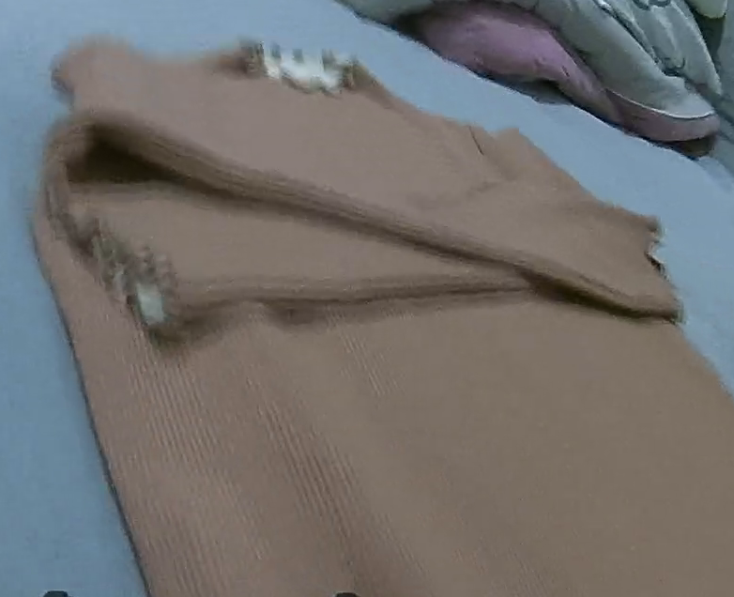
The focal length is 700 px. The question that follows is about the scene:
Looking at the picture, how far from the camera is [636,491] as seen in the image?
26.1 centimetres

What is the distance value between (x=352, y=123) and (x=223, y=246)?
8.05 inches

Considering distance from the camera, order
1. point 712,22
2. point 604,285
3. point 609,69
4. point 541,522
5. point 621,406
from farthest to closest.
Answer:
point 712,22, point 609,69, point 604,285, point 621,406, point 541,522

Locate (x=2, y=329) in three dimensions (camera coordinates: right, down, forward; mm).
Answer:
(-115, 7, 203)

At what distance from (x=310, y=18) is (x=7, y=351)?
580 mm

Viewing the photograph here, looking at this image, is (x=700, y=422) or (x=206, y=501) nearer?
(x=206, y=501)

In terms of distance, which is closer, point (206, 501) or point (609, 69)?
point (206, 501)

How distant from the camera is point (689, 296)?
1.601 ft

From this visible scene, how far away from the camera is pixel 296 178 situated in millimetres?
336

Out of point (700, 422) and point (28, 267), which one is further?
point (700, 422)

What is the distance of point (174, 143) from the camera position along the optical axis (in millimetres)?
285

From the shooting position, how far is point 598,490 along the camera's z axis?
252mm

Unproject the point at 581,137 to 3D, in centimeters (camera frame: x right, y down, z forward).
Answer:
(23.5, -17.8, 72.5)

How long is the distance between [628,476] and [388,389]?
0.109 m

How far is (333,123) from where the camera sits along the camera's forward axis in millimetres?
430

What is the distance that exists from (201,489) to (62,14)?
435 millimetres

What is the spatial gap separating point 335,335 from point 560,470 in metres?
0.098

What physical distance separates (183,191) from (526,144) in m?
0.305

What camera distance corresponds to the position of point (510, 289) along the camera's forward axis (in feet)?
1.142

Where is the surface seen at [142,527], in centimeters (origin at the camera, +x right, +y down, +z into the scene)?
(-5.6, 5.7, 16.4)

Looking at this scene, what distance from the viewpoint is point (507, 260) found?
0.351m

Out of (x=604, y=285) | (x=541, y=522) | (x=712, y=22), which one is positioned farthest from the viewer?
(x=712, y=22)

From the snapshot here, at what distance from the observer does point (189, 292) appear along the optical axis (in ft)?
0.744
